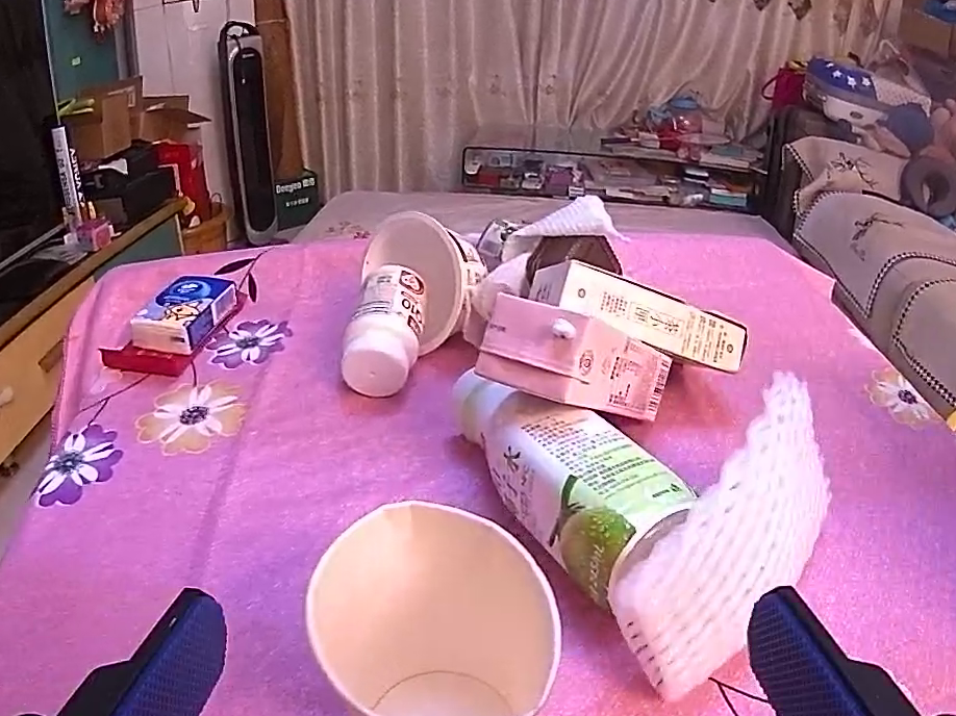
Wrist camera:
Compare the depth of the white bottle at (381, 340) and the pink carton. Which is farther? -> Probably the white bottle.
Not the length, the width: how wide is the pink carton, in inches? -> Best guess: 1.4 inches.
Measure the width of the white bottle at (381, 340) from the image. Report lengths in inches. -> It's about 1.7 inches across.
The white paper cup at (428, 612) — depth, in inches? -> 8.0 inches from the camera.
